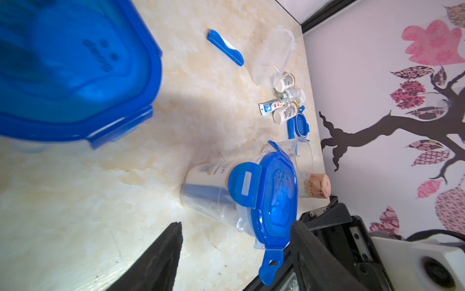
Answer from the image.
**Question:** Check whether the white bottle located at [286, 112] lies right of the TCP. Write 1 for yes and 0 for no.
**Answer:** 1

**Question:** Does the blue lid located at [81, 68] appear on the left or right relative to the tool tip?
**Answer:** left

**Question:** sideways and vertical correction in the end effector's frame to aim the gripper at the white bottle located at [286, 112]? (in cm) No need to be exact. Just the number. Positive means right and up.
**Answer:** 15, -5

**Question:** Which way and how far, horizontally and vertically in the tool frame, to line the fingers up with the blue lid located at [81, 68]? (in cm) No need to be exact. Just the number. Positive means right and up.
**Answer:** -7, 8

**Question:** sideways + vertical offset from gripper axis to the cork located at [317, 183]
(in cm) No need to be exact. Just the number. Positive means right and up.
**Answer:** 17, -14

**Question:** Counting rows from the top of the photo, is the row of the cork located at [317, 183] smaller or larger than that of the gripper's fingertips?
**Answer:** smaller

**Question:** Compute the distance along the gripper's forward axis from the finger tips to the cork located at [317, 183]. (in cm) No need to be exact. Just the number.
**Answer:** 20

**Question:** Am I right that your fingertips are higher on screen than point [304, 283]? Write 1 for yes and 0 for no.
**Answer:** 1

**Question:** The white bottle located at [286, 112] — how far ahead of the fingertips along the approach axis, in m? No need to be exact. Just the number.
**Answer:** 0.38

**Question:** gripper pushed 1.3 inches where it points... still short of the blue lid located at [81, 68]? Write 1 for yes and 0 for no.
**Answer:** 0

